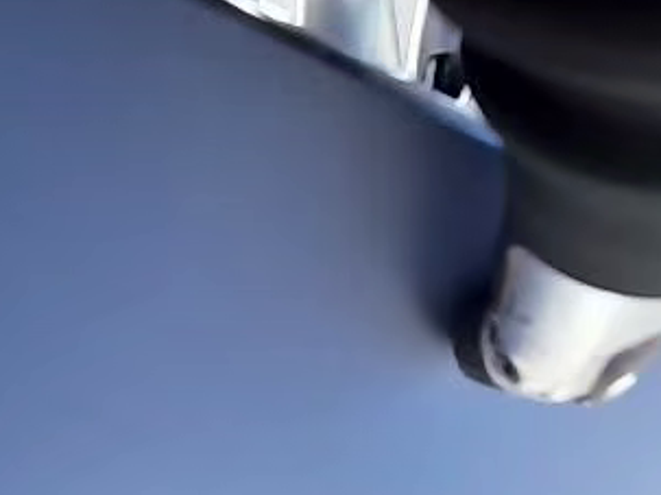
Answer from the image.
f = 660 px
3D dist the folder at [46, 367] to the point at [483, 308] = 0.061 m
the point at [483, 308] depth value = 0.101 m
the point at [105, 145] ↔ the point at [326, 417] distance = 0.051 m
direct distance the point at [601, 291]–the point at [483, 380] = 0.032 m
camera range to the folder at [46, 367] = 0.077 m
